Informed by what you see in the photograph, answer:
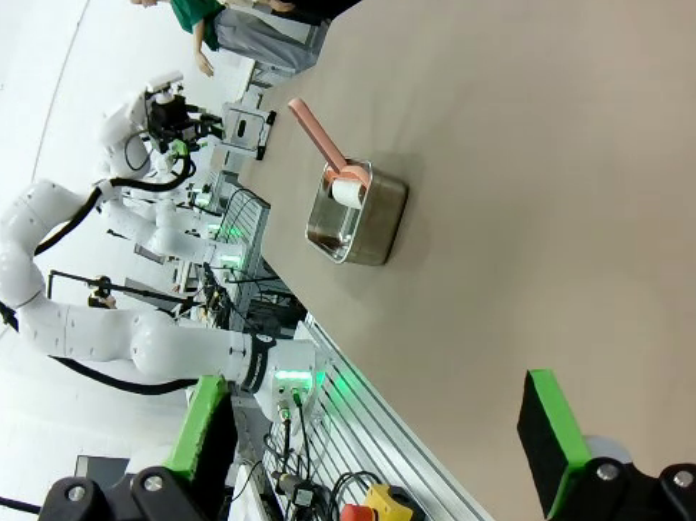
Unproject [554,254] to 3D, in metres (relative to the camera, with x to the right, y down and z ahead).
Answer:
(0.157, -0.005, 0.374)

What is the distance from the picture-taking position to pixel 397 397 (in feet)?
1.737

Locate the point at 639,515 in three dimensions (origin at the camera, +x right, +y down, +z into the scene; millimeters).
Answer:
(55, 50, 81)

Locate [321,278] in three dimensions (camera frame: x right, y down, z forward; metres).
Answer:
(-0.041, 0.028, 0.805)

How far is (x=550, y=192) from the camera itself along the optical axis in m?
0.392

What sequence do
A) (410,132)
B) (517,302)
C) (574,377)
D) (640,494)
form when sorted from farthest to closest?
(410,132)
(517,302)
(574,377)
(640,494)

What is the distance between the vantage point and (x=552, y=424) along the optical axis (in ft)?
0.341

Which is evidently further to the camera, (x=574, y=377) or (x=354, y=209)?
(x=354, y=209)

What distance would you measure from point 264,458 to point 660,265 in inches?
46.51

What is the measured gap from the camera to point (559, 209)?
1.241ft

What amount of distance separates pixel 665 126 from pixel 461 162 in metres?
0.244

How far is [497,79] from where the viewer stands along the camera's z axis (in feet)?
1.612

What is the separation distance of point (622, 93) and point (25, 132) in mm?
4423

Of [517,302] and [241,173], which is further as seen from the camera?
[241,173]

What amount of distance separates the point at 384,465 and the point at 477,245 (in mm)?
474

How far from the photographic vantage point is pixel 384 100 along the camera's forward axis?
0.740 meters

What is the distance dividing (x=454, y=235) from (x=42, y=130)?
419.4 cm

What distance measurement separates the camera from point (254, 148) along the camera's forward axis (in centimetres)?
256.1

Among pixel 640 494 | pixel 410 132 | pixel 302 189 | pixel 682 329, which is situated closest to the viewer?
pixel 640 494

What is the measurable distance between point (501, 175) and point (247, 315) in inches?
74.01

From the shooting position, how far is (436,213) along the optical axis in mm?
545

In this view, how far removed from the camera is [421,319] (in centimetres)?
52.2

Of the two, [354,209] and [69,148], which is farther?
[69,148]
